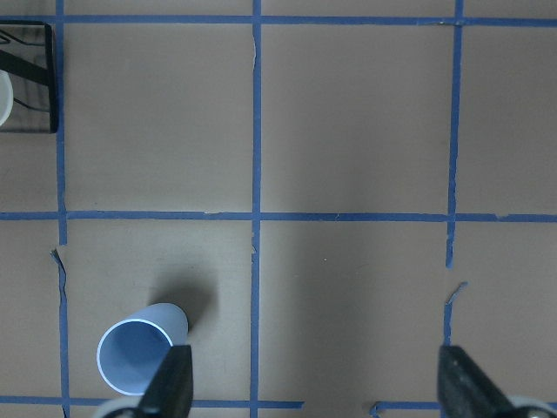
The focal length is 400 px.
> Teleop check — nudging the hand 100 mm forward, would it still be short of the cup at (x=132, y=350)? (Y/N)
Y
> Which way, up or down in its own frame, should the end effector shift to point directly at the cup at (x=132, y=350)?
It's down.
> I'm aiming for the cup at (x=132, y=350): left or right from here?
Left, I think.
